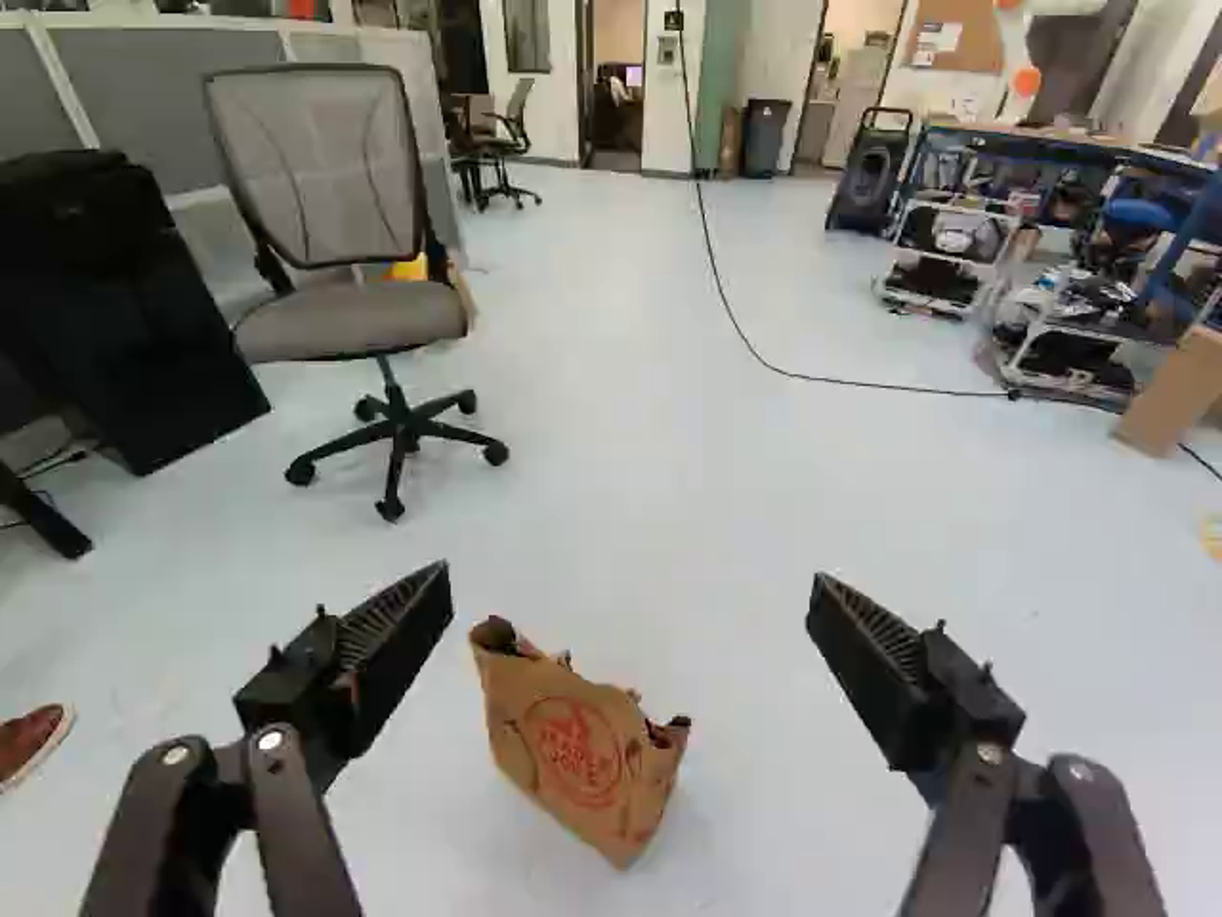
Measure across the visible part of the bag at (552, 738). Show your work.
Real span ~ 32.3 cm
Edges: (484, 702), (667, 801)
Apparent span = sqrt((667 - 484)**2 + (801 - 702)**2) = 208 px
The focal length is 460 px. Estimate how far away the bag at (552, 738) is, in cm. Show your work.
Distance from the camera = focal length * real span / apparent span = 460 * 32.3 / 208 = 71.4 cm
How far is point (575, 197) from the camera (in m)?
5.374
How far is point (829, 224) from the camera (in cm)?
455.8
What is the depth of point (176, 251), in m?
1.227
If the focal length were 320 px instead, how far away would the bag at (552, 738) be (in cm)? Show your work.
Distance from the camera = focal length * real span / apparent span = 320 * 32.3 / 208 = 49.7 cm
